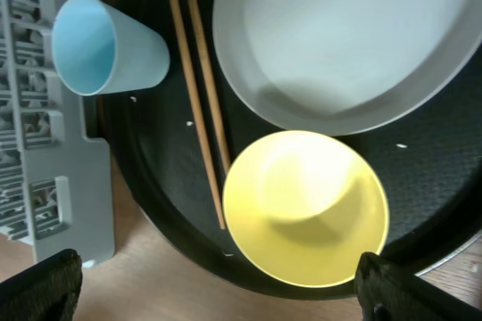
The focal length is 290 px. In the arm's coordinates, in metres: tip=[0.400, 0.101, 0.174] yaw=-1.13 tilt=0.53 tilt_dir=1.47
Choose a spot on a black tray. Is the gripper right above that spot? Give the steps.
Black tray: pixel (443, 175)
Where the gripper would land: (309, 171)
Offset right in the picture ≈ 0.092 m
Offset up in the picture ≈ 0.006 m
Picture right, in the arm's axes = (cos(yaw), sin(yaw)) = (cos(-1.13), sin(-1.13)) = (0.427, -0.904)
Picture up, in the arm's axes = (-sin(yaw), cos(yaw)) = (0.904, 0.427)
Move = offset right · picture right + offset up · picture up = 0.092 · (0.427, -0.904) + 0.006 · (0.904, 0.427) = (0.045, -0.081) m
Target = tip + move = (0.400, 0.101) + (0.045, -0.081) = (0.445, 0.020) m
Length of the move = √(0.045² + (-0.081)²) = 0.093 m
Lined up (within 0.02 m)? 0.093 ≥ 0.02, so no
